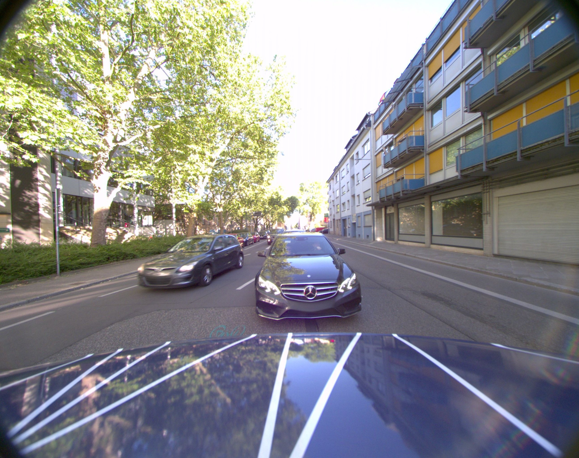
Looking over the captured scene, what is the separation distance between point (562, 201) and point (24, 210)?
2621 centimetres

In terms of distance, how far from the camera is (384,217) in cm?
1913

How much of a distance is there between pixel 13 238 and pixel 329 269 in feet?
63.3

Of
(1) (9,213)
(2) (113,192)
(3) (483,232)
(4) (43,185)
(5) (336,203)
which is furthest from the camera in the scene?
(5) (336,203)

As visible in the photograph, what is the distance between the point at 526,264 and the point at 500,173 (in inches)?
140

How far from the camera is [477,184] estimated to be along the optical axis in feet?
31.1

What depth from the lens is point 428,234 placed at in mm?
13042

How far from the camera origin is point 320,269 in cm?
380

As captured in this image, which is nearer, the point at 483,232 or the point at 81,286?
the point at 81,286

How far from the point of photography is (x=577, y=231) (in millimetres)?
6272

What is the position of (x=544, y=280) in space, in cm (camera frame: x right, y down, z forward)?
(715, 140, 574)

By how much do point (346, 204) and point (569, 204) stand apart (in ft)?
87.3

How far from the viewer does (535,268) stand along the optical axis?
283 inches

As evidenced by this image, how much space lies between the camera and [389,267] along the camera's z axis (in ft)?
28.8

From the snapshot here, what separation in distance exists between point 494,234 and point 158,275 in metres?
12.7

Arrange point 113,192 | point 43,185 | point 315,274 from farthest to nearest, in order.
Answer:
point 43,185, point 113,192, point 315,274

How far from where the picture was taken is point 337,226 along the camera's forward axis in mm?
40332

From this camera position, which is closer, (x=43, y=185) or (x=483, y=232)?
(x=483, y=232)

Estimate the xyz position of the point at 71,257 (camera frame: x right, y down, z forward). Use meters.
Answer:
(-9.02, 1.10, 8.38)

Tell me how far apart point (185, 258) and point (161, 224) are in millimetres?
41746

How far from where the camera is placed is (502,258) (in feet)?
27.8

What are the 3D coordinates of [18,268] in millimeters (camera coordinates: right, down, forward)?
(-9070, 1246, 6768)

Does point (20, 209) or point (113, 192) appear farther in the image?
point (20, 209)
